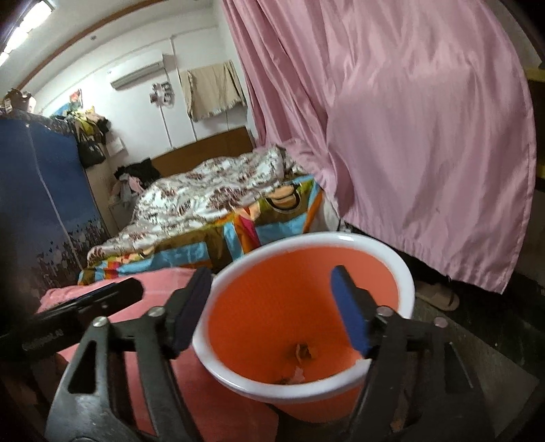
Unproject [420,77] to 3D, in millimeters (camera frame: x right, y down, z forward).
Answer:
(252, -231, 215)

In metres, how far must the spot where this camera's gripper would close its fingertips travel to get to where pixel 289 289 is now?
0.241

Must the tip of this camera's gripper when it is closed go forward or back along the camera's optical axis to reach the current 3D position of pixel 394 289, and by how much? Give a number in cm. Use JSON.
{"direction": "forward", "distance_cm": 7.0}

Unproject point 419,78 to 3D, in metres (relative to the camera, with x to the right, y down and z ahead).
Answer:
(0.251, -0.229, 0.220)

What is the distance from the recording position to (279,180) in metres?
1.010

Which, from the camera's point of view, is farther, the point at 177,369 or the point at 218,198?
the point at 218,198

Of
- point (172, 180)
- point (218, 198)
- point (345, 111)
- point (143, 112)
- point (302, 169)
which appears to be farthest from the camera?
point (143, 112)

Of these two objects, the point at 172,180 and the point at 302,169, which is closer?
the point at 302,169

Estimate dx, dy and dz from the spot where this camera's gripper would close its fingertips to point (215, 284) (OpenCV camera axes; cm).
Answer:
(-8.0, 6.6, 16.9)

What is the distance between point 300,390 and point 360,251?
21.7 cm

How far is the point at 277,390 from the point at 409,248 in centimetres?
40.5

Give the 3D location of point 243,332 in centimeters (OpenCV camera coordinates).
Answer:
(-3.9, 18.2, 29.0)

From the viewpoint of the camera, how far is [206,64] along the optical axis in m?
2.166

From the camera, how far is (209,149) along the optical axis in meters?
2.420

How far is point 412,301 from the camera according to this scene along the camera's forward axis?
0.153 m

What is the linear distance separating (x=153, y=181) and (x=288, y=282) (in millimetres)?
2341

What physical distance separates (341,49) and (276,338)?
792 millimetres

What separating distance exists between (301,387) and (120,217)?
2425 millimetres

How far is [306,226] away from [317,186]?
147 mm

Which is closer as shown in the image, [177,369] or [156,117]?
[177,369]

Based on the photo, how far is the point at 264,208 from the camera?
697 mm

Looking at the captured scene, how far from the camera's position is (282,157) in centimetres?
113.9

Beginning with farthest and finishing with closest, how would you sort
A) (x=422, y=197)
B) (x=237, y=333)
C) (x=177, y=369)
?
(x=422, y=197) → (x=237, y=333) → (x=177, y=369)

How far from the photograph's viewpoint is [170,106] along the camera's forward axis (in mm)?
2185

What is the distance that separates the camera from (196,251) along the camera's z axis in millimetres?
654

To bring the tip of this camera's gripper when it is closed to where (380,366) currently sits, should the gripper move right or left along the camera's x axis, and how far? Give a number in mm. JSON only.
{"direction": "right", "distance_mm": 34}

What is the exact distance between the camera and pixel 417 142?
280 millimetres
